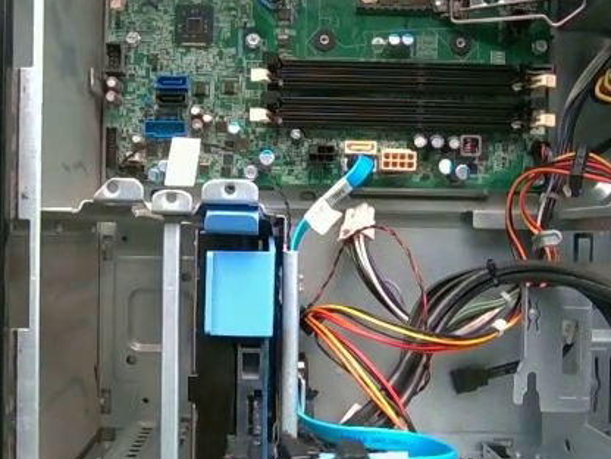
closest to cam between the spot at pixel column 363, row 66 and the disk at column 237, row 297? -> The disk at column 237, row 297
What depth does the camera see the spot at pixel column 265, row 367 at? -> 7.2in
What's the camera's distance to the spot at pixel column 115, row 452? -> 10.5in
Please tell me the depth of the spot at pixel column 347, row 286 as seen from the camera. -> 13.0in
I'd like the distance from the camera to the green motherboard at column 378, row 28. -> 12.7in
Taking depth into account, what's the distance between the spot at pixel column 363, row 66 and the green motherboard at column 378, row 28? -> 1.0in
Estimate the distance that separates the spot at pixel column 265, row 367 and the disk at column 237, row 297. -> 1.0in
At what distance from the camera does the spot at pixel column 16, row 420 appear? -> 6.3in
